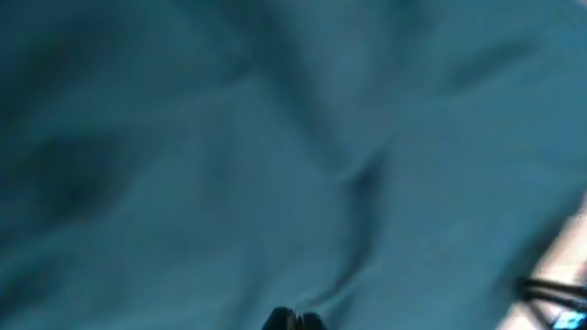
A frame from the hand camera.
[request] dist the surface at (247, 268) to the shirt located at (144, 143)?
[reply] about 0.090 m
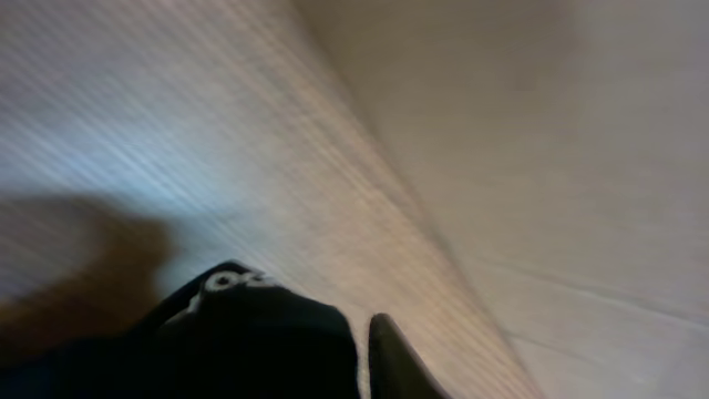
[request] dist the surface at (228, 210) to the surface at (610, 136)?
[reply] about 0.154 m
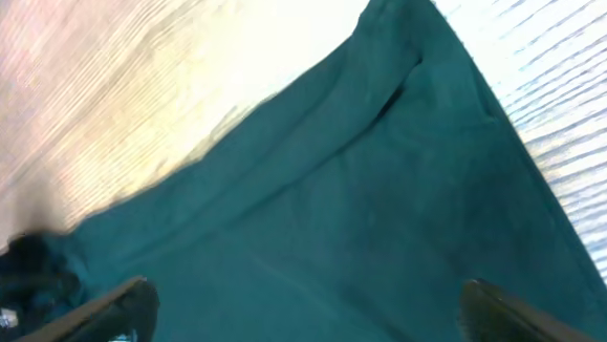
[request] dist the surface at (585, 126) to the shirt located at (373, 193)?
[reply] about 0.125 m
